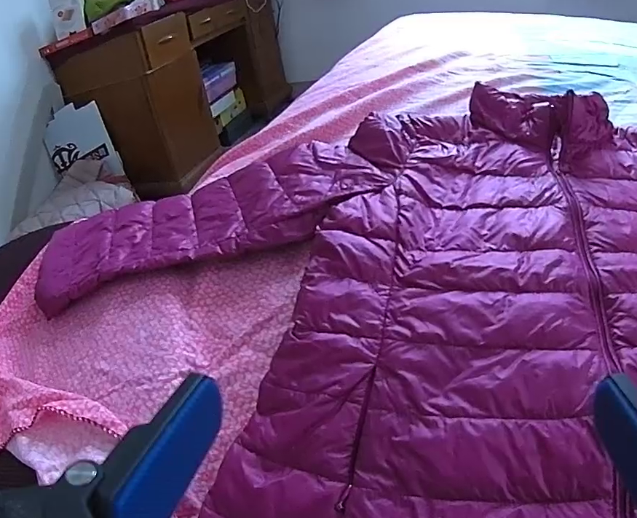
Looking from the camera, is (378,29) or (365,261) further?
(378,29)

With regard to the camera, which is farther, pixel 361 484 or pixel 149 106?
pixel 149 106

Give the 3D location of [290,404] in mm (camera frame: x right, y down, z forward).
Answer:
(-17, 78, 233)

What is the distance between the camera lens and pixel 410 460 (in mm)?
198

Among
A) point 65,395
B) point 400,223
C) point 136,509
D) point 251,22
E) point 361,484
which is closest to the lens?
point 136,509

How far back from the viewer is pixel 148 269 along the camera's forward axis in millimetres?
343

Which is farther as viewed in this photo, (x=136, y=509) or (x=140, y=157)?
(x=140, y=157)

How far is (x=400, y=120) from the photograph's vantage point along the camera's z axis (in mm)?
455

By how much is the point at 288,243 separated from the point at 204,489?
0.194 meters

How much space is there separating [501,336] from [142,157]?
1757mm

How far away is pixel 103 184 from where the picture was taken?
5.151ft

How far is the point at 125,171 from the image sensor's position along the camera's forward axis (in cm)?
178.4

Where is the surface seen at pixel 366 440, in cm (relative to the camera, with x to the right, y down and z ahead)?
(2.1, 9.0, 21.0)

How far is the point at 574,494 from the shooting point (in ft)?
0.525

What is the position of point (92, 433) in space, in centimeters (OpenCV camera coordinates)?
(-14.2, 10.3, 23.4)

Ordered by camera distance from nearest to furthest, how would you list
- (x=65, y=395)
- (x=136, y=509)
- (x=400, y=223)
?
(x=136, y=509)
(x=65, y=395)
(x=400, y=223)

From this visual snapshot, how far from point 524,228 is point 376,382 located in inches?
6.52

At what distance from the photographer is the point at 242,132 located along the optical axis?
221.8 cm

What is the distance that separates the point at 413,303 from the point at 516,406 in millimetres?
89

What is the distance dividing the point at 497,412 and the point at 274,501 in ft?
0.393

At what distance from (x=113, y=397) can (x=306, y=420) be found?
0.133 metres

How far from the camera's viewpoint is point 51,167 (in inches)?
67.66

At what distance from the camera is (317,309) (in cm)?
26.9
